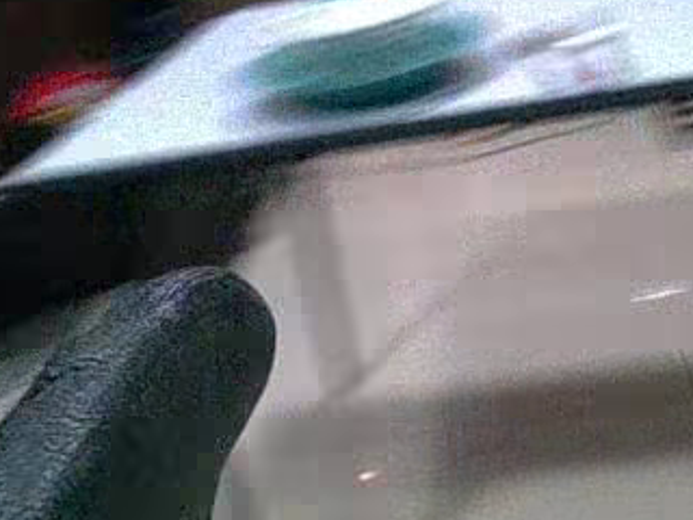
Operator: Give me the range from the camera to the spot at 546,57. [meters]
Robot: 0.783
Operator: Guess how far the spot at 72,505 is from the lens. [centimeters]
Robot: 6.7
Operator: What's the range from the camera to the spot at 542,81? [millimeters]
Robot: 728
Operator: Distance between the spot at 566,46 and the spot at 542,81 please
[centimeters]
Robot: 9.4
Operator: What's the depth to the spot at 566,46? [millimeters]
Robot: 799
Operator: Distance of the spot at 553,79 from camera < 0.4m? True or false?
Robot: False
